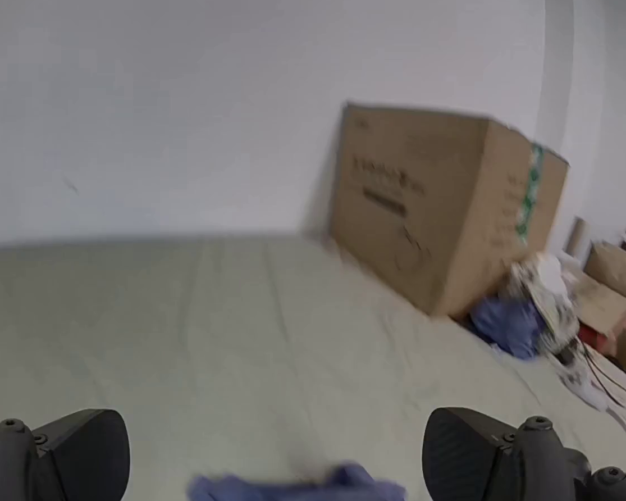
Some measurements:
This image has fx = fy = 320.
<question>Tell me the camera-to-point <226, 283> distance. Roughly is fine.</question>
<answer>roughly 763 millimeters</answer>
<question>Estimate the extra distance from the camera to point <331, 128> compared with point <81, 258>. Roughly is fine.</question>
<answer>roughly 371 millimeters</answer>
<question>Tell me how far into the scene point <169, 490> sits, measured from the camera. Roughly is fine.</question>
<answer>roughly 280 millimeters</answer>
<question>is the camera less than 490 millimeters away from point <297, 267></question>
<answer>no</answer>
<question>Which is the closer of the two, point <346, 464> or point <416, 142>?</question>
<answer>point <346, 464></answer>
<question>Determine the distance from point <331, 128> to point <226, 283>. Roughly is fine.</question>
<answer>roughly 698 millimeters</answer>
